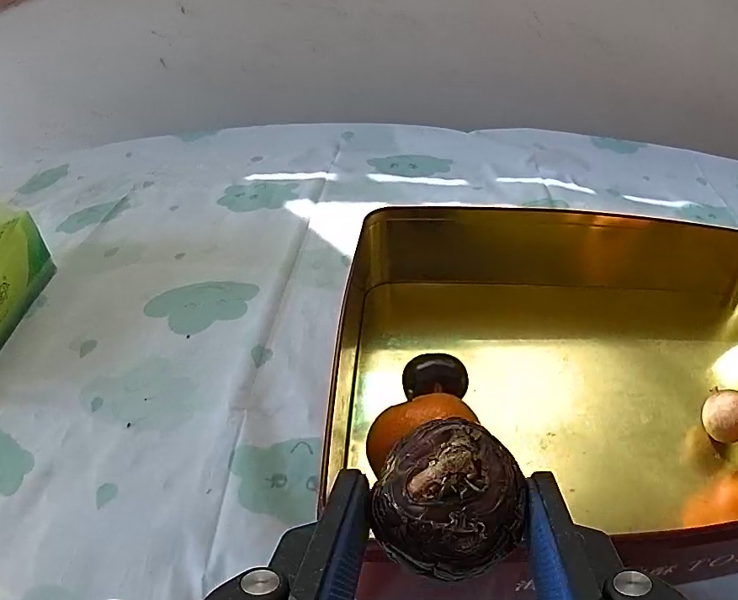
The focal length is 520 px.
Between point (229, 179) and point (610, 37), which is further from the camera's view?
point (610, 37)

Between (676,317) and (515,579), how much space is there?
19.3 cm

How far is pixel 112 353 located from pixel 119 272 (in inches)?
3.20

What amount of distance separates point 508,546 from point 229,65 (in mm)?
624

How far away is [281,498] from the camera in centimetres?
18.9

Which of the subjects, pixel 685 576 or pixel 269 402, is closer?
pixel 685 576

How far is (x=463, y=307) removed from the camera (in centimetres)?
26.9

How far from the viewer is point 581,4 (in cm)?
47.7

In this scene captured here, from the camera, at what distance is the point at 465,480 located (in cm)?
10.3

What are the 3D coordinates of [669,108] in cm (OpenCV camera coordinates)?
(35.5, -24.6, 52.5)

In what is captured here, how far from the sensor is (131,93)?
612 millimetres

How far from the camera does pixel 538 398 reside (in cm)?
22.0

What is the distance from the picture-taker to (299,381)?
23.7 cm

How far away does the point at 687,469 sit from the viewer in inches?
7.17

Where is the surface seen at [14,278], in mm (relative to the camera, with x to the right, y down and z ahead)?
(-232, -19, 280)

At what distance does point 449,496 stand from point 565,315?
18.5cm

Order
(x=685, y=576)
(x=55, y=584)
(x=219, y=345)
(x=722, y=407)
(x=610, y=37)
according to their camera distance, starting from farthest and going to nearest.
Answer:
(x=610, y=37) > (x=219, y=345) > (x=722, y=407) > (x=55, y=584) > (x=685, y=576)

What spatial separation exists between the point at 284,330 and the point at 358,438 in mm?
80

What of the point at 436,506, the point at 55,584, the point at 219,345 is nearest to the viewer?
the point at 436,506

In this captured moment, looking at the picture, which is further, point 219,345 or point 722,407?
point 219,345

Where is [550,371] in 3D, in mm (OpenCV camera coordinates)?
(85, 33, 232)

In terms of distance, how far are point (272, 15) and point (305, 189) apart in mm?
303

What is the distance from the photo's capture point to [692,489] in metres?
0.174
